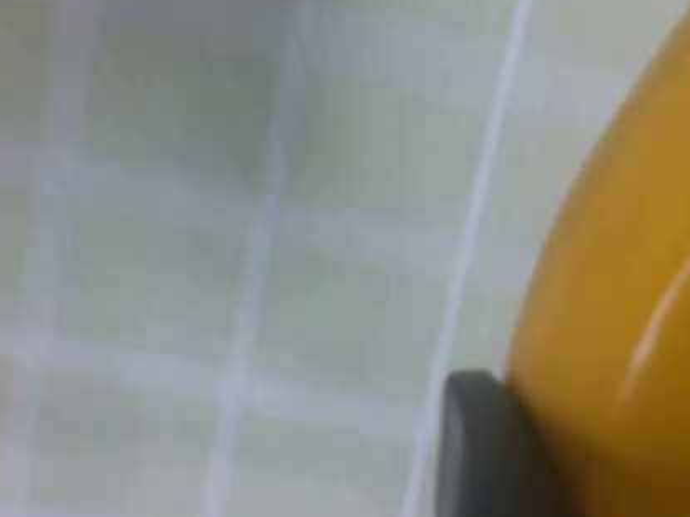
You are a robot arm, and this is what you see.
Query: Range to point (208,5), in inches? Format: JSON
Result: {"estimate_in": 10.0}
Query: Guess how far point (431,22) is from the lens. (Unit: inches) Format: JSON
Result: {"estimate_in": 10.5}
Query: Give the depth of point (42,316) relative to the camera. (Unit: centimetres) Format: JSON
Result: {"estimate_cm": 25.4}
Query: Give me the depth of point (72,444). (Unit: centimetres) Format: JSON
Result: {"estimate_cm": 26.1}
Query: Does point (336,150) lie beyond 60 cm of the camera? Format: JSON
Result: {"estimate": false}
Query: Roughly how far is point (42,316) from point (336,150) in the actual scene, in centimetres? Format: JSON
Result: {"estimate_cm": 8.9}
